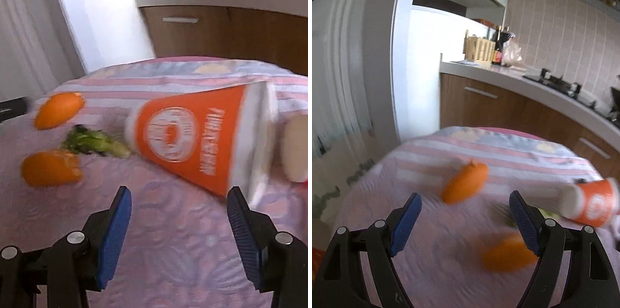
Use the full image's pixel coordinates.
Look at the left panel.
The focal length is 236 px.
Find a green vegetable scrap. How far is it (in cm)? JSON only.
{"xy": [94, 143], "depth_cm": 24.1}
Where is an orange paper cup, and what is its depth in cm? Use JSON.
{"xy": [201, 137], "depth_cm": 16.5}
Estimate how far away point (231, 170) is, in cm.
15.6
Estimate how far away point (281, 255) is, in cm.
6.9
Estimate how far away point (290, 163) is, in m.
0.164
